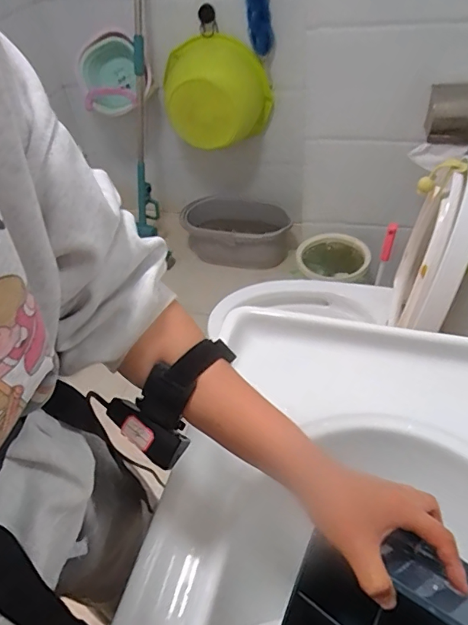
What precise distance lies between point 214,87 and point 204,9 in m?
0.231

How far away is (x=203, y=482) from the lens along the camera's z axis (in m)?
0.482

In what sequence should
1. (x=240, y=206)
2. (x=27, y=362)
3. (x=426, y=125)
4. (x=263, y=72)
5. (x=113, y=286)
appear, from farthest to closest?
(x=240, y=206)
(x=263, y=72)
(x=426, y=125)
(x=113, y=286)
(x=27, y=362)

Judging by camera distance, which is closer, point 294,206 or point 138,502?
point 138,502

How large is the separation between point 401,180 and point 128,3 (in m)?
1.047

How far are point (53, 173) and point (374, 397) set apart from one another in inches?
16.52

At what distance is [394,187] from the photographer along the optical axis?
135.9 centimetres

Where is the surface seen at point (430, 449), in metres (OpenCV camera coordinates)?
(0.213, 0.147, 0.503)

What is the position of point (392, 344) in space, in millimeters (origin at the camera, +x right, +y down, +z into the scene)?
(191, 39, 562)

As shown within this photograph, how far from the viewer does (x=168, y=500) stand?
0.467m

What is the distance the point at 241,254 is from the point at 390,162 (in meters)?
0.730

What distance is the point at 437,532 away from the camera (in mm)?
336

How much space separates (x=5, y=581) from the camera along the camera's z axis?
30.5 cm

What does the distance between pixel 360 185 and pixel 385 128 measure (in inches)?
6.99

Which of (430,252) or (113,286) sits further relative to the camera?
(430,252)

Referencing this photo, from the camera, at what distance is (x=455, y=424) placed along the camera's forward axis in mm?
508

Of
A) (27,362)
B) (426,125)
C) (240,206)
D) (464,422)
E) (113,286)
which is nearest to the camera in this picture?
(27,362)

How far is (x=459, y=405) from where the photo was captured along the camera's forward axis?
51.8cm

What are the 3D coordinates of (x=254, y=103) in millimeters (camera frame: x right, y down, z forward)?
(70, -718, 1602)

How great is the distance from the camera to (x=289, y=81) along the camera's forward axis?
152.7 centimetres

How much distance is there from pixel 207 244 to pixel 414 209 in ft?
2.646

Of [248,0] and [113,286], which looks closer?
[113,286]

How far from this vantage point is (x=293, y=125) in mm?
1598
